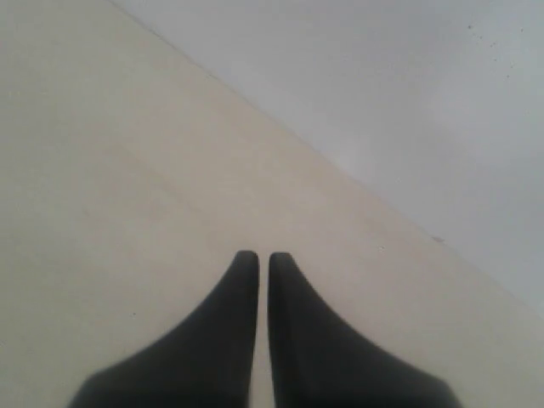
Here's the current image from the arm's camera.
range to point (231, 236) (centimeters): 41
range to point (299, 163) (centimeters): 62
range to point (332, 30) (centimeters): 58
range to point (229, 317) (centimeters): 8
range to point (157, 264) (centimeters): 33
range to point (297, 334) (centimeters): 7
